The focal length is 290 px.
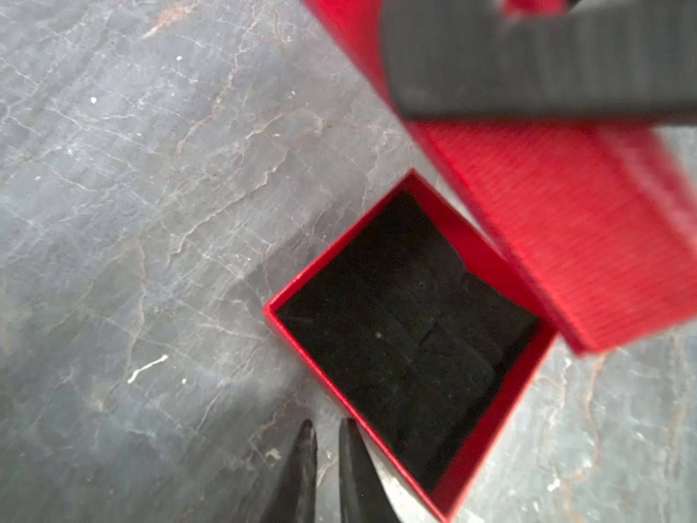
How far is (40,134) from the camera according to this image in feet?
0.403

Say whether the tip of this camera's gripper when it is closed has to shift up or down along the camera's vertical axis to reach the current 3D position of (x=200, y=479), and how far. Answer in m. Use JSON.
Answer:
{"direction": "down", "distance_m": 0.023}

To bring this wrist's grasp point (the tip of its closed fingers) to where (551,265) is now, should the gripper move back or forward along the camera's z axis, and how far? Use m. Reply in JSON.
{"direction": "back", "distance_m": 0.049}

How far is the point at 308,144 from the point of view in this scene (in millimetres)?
152

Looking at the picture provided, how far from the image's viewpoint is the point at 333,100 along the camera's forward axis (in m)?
0.164

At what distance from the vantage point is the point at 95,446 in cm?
9.7

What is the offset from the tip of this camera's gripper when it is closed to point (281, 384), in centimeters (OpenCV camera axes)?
(-2.0, -0.4, 2.3)

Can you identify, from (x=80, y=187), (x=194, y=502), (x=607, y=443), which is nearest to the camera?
(x=194, y=502)

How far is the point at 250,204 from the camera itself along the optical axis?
13.6 cm

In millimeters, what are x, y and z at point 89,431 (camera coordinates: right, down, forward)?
(-94, 57, 98)

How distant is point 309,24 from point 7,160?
16.7 cm

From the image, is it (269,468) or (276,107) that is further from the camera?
(276,107)

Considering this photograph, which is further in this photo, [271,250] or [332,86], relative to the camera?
[332,86]

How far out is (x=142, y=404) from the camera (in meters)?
0.104

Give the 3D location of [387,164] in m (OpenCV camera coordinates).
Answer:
(0.020, -0.048, 0.159)

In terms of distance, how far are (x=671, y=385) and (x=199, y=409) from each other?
0.738 ft

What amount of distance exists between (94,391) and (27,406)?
21 mm

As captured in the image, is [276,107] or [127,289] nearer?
[127,289]

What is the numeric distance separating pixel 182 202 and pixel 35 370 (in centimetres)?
8.0

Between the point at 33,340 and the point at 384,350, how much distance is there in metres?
0.137

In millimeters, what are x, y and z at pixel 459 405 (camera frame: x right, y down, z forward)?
(46, 57, 126)

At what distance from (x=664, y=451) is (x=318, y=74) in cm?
24.7

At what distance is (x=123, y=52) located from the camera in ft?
0.471

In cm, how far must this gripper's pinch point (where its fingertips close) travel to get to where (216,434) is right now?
4.6

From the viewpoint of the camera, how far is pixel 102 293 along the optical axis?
0.364 feet

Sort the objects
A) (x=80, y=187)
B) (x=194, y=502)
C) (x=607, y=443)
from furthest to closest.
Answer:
(x=607, y=443), (x=80, y=187), (x=194, y=502)

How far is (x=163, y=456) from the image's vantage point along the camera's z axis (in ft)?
0.332
